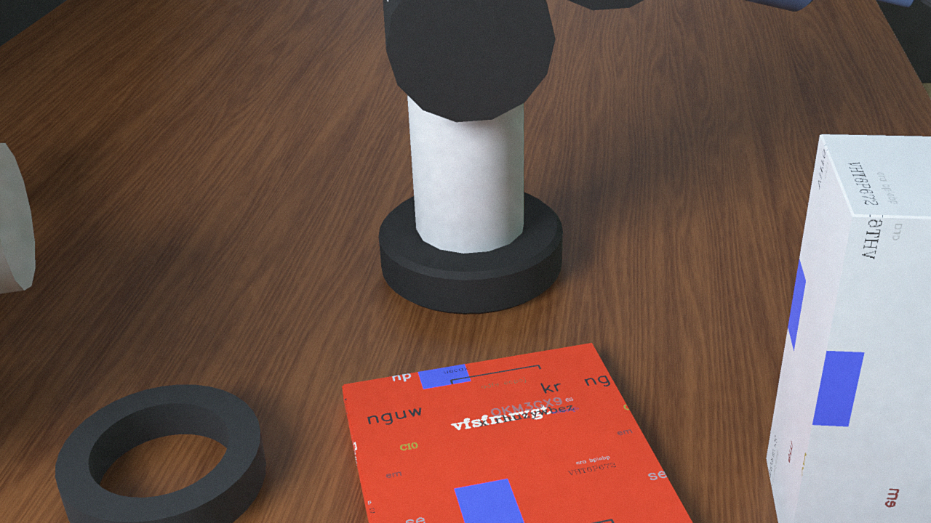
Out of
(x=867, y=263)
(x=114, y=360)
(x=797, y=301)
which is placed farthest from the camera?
(x=114, y=360)

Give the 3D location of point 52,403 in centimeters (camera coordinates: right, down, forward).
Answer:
(-25.8, 8.9, 65.1)

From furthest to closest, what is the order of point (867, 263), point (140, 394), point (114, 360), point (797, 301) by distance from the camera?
point (114, 360) > point (140, 394) > point (797, 301) > point (867, 263)

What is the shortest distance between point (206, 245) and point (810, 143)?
526mm

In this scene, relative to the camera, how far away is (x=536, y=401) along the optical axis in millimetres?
618

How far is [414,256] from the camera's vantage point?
2.359ft

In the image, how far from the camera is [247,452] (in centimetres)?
57.3

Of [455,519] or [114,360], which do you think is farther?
[114,360]

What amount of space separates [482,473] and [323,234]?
1.005ft

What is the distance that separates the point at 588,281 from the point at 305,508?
0.28 meters

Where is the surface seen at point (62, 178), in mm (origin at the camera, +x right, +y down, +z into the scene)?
(-352, -73, 912)

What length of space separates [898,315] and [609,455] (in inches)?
7.52

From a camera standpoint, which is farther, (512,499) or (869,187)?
(512,499)

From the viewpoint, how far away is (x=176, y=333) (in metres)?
0.71

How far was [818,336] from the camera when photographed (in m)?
0.47

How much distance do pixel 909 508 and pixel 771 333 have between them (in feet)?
0.67

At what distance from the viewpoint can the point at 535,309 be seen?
0.72 metres

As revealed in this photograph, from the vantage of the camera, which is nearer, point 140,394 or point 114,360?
point 140,394

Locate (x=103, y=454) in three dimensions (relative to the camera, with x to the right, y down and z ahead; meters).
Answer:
(-0.206, 0.110, 0.594)

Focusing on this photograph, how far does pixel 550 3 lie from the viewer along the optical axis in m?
1.26

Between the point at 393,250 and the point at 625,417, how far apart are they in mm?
212

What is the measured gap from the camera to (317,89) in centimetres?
106.1

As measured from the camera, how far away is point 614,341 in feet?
2.26
